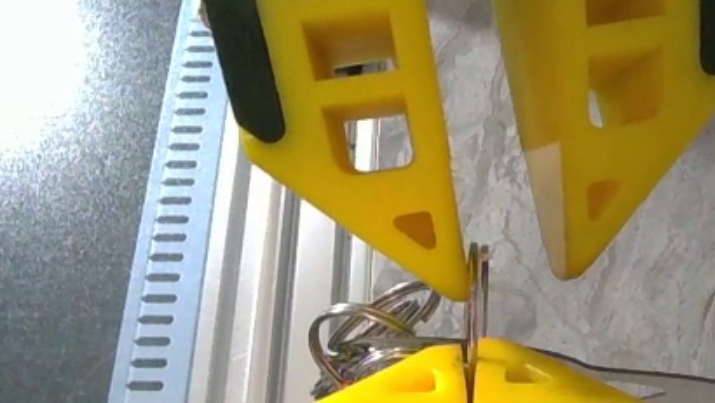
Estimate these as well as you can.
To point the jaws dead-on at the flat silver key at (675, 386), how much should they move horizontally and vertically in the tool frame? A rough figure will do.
0.11 m to the right and 0.20 m down
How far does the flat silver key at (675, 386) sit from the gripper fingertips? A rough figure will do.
0.29 m
